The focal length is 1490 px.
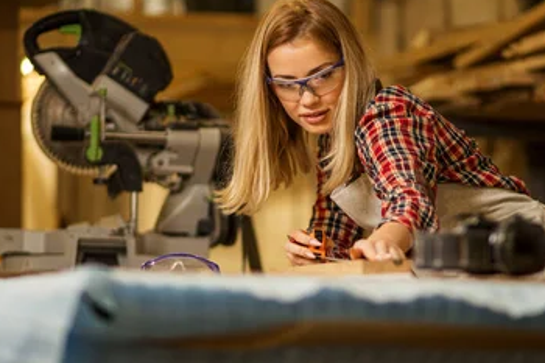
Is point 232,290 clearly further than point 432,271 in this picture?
No

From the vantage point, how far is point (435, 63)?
18.3 feet

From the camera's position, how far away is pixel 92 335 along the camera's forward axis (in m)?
1.64

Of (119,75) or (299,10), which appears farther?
(119,75)

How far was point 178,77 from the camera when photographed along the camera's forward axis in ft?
24.6

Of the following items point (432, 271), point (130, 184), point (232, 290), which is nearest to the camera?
point (232, 290)

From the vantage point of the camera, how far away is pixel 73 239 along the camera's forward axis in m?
3.95

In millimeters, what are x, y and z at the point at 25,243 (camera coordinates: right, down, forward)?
(-654, 165, 3982)

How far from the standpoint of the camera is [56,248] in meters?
3.93

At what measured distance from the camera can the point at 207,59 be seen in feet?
23.6

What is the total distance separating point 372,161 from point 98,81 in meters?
1.69

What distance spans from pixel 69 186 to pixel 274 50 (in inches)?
227

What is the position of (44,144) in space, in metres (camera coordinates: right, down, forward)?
(-0.64, -0.10, 4.19)

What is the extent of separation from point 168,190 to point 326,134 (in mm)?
1328

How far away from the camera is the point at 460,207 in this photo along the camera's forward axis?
286cm

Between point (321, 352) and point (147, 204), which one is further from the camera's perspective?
point (147, 204)

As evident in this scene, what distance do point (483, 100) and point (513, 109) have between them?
167 mm

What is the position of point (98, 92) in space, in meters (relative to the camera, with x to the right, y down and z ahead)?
(-0.48, -0.24, 4.12)

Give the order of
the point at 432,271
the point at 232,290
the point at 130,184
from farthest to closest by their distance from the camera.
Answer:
the point at 130,184 → the point at 432,271 → the point at 232,290

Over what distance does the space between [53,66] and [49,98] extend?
0.10 metres

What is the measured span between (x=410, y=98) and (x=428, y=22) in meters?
4.13

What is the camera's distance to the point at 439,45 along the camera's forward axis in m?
5.39

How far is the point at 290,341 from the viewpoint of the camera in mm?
1686
